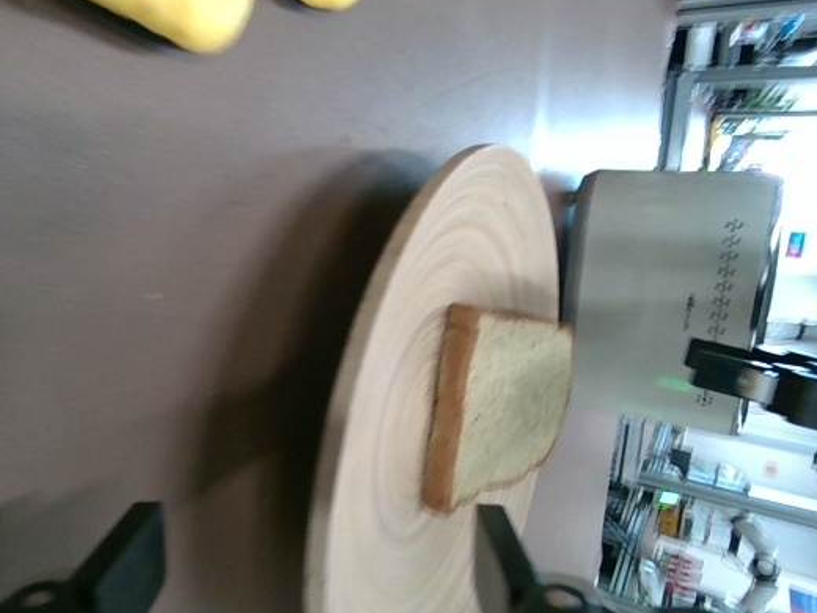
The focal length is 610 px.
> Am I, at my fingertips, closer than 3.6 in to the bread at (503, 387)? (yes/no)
No.
